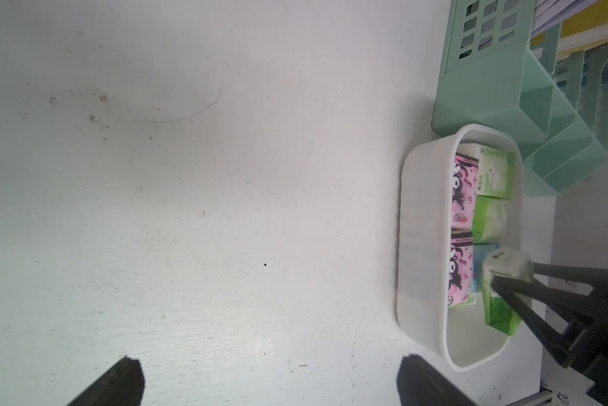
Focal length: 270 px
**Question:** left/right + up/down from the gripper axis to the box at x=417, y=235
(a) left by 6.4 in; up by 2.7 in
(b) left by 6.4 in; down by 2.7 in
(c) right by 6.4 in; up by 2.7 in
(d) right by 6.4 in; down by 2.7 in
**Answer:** d

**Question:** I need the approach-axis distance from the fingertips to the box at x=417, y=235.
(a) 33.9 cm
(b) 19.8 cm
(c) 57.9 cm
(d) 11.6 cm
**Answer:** b

